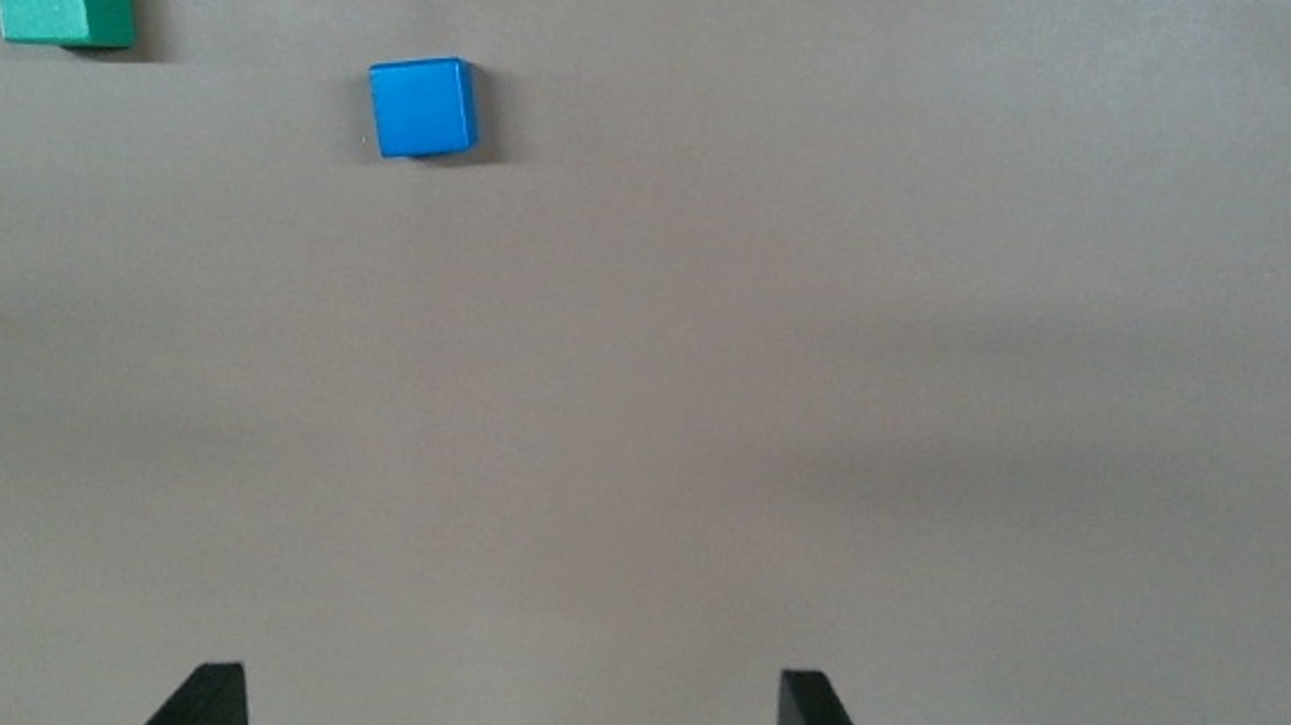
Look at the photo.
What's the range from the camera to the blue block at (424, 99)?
48.5 cm
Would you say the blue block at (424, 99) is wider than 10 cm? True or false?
False
